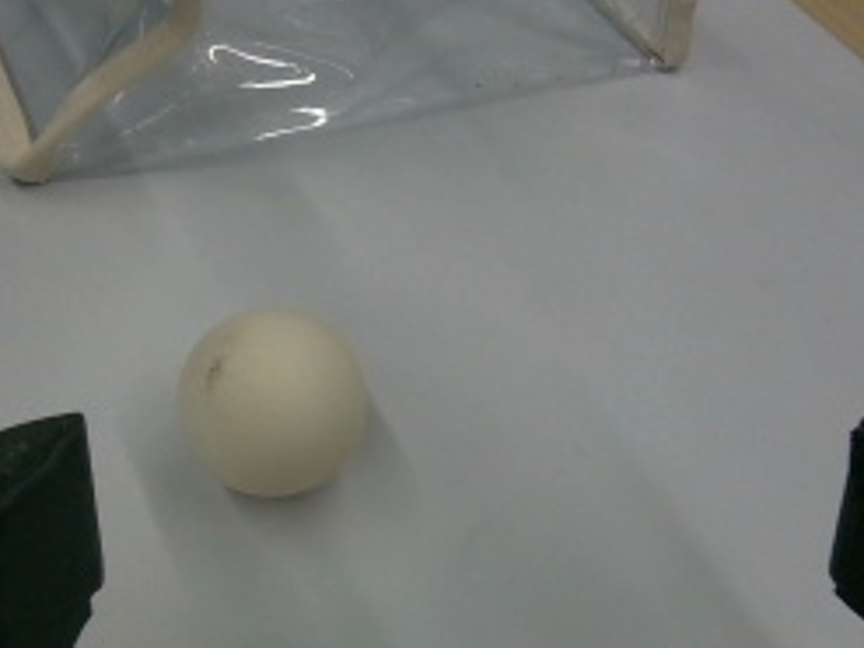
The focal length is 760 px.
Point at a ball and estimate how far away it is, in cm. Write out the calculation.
Pixel: (274, 401)
Endpoints: (180, 402), (369, 402)
Span in pixels = 369 − 180 = 189 px
Physical span ≈ 3.8 cm
Distance from the camera = focal length × physical span / span in pixels = 760 × 3.8 / 189 = 15.3 cm
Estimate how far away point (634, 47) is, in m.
0.299
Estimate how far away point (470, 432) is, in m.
0.189
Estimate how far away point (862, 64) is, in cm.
31.8
